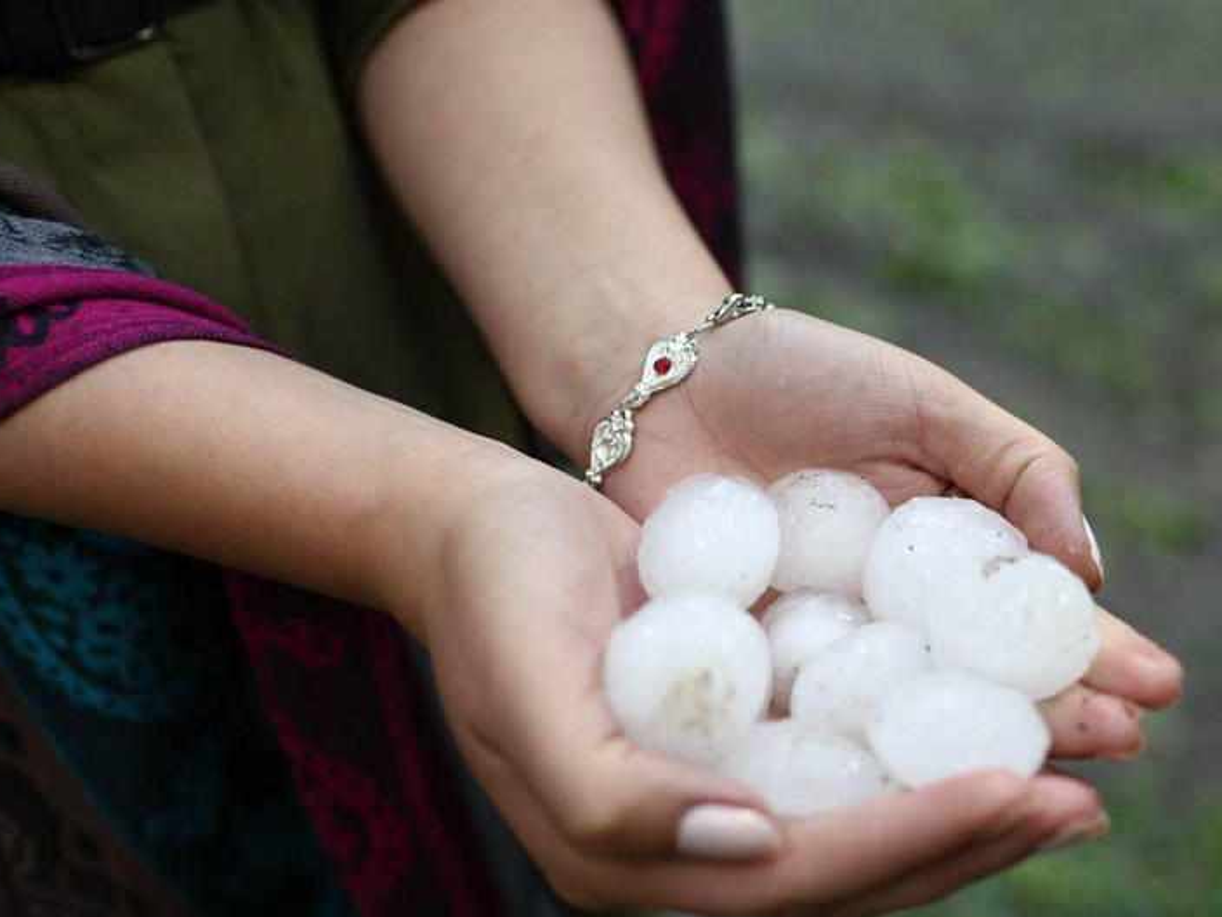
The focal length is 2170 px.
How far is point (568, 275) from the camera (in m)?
0.54
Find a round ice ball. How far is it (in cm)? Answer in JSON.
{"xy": [955, 728], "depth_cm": 44.6}
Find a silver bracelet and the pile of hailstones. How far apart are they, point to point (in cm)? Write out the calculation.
Silver bracelet: at (658, 379), depth ≈ 52.7 cm
Pile of hailstones: at (837, 643), depth ≈ 48.4 cm
Difference in the image plane ≈ 7.3 cm
Depth difference = 52.7 - 48.4 = 4.3 cm
Total distance = √(difference in the image plane² + depth difference²) = √(7.3² + 4.3²) = 8.5 cm
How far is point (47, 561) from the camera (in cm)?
47.4
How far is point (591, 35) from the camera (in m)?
0.56
